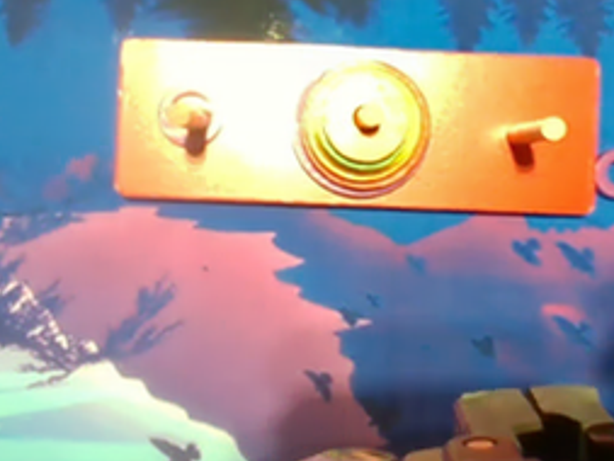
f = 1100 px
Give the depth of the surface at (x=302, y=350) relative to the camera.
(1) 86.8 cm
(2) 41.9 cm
(2)
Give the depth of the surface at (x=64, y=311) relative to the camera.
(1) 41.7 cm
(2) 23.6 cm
(1)
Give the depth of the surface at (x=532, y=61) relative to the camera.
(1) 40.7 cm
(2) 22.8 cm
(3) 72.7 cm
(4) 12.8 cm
(1)
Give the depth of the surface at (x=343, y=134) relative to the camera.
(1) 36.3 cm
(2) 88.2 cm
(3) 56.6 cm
(1)
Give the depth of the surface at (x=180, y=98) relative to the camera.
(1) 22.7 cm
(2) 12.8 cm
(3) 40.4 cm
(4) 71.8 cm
(3)
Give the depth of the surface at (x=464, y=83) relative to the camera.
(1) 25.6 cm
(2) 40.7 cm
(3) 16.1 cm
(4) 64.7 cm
(2)
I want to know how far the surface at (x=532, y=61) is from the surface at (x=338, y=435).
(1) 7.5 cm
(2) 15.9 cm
(2)
